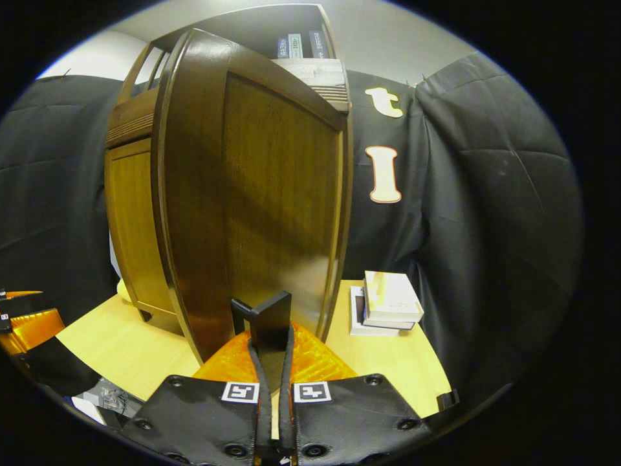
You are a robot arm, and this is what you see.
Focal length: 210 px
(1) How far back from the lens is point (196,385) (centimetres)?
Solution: 4 centimetres
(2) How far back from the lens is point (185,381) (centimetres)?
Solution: 4 centimetres
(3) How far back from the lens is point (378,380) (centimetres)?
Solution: 6 centimetres
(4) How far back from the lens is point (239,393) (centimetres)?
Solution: 5 centimetres
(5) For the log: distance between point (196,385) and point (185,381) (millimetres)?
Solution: 5 millimetres
